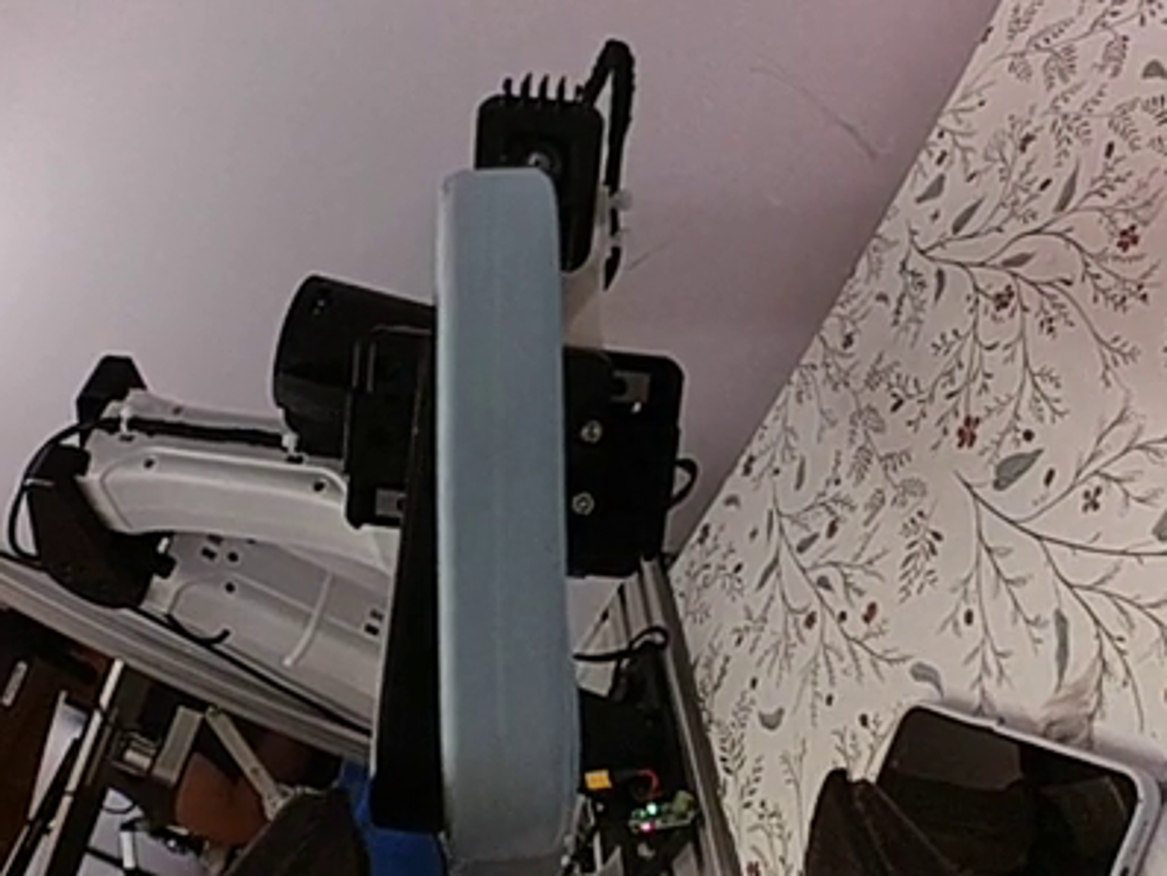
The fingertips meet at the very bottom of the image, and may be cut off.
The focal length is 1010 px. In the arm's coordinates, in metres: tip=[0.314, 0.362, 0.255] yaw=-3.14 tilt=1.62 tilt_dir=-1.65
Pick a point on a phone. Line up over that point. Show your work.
Phone: pixel (1042, 827)
Where the gripper would land: (580, 839)
Offset right in the image ≈ -0.084 m (as if seen from straight overhead; perspective puts the point's pixel right of the landing spot)
Offset up in the image ≈ 0.148 m
Image right, in the arm's axes = (cos(yaw), sin(yaw)) = (cos(-3.14), sin(-3.14)) = (-1.000, -0.002)
Image up, in the arm's axes = (-sin(yaw), cos(yaw)) = (0.002, -1.000)
Move = offset right × image right + offset up × image up = -0.084 × (-1.000, -0.002) + 0.148 × (0.002, -1.000) = (0.084, -0.148) m
Target = tip + move = (0.314, 0.362) + (0.084, -0.148) = (0.398, 0.214) m
Distance to move = √(0.084² + (-0.148)²) = 0.170 m
Already lined up (within 0.02 m)? 0.170 ≥ 0.02, so no
